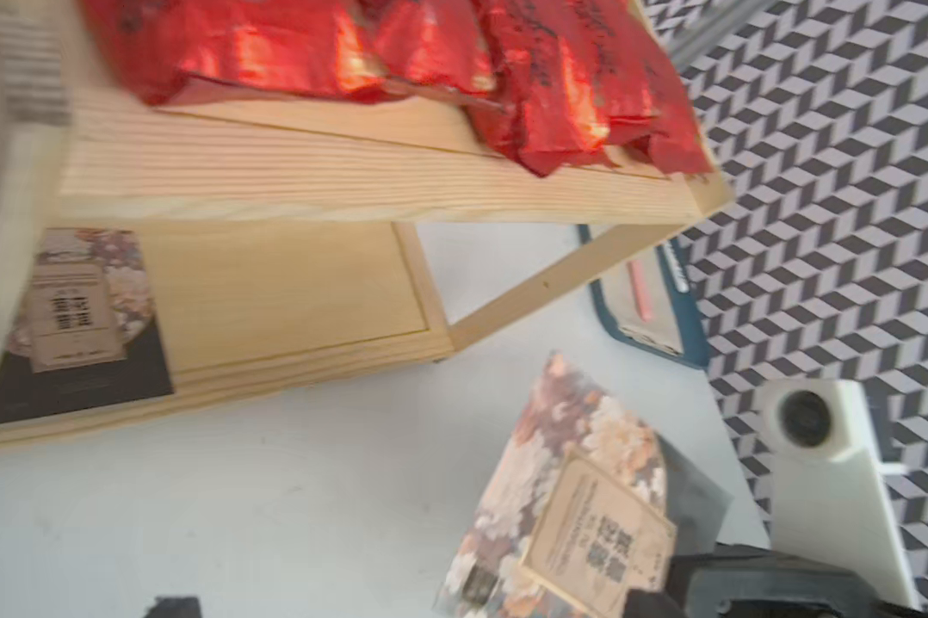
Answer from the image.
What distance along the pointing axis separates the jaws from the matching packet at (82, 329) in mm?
185 millimetres
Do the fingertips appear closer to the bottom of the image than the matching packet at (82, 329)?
yes
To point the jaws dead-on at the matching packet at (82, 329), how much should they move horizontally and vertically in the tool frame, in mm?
left by 151 millimetres; down by 62 millimetres
